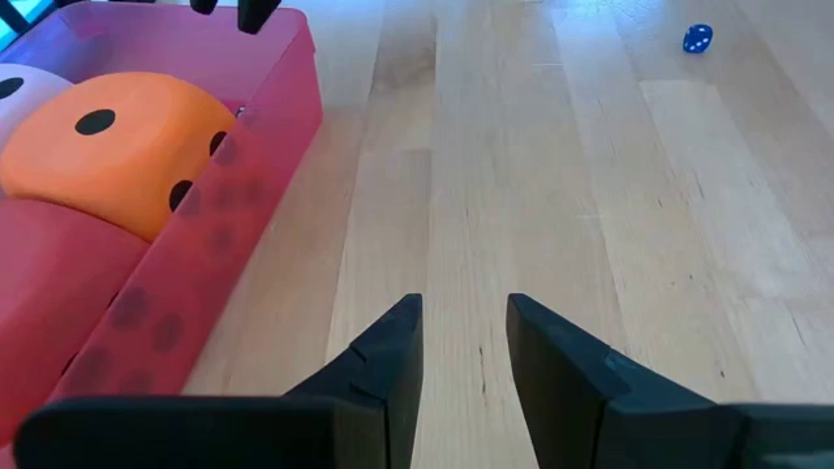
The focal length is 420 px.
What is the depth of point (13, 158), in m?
0.17
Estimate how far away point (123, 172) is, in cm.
16.7
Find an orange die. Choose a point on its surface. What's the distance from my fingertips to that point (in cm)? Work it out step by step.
Where the fingertips would meet: at (460, 313), depth ≈ 11.0 cm
Orange die: at (108, 151), depth ≈ 17.0 cm
Forward = object depth − fingertip depth = 17.0 − 11.0 = 6.0 cm
Right of the fingertips ≈ -13.7 cm
Down from the fingertips ≈ -5.5 cm
Straight-line distance = √(forward² + right² + down²) = √(6.0² + (-13.7)² + (-5.5)²) = 15.9 cm
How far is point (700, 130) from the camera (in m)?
0.27
